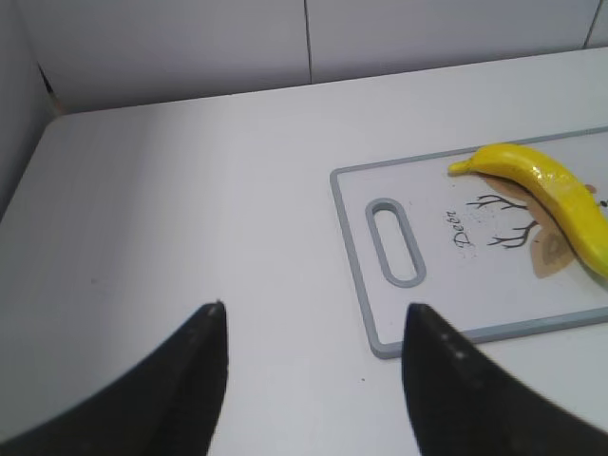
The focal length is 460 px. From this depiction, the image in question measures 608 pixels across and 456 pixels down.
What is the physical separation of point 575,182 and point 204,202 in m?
0.382

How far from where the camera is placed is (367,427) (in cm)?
35.5

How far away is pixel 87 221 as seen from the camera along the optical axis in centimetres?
53.0

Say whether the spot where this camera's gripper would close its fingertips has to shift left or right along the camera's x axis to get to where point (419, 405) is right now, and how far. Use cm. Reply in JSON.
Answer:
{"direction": "right", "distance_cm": 2.3}

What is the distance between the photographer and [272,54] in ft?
2.160

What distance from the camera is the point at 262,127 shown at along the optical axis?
61.7cm

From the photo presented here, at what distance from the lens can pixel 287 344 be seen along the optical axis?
406 millimetres

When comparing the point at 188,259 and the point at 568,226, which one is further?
the point at 188,259

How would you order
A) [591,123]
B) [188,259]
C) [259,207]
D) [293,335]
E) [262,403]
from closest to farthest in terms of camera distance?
[262,403] < [293,335] < [188,259] < [259,207] < [591,123]

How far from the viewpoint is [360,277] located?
1.440 feet

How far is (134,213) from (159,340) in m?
0.172

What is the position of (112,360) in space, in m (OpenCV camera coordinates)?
(-0.170, 0.128, 0.413)

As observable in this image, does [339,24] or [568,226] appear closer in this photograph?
[568,226]

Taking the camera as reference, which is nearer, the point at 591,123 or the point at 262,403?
the point at 262,403

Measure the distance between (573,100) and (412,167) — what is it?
0.785 feet

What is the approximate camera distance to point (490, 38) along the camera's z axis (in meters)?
0.666

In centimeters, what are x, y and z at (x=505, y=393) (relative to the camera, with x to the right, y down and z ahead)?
(3.3, 3.0, 7.8)

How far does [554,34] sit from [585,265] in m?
0.402

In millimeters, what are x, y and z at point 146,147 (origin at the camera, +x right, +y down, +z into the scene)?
(-209, -88, 612)

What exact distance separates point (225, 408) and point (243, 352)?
0.047 m

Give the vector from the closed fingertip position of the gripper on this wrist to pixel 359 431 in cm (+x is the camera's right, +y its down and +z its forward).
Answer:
(3.8, 13.1, 23.4)

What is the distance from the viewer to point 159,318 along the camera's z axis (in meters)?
0.436

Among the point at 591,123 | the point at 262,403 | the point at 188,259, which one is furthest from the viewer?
the point at 591,123

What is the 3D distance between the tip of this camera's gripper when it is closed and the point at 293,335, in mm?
301

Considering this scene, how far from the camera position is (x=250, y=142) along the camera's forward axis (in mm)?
600

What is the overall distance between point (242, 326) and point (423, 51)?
47.5 cm

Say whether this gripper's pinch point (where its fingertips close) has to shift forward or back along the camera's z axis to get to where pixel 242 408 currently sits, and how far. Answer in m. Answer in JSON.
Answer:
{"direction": "forward", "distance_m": 0.254}
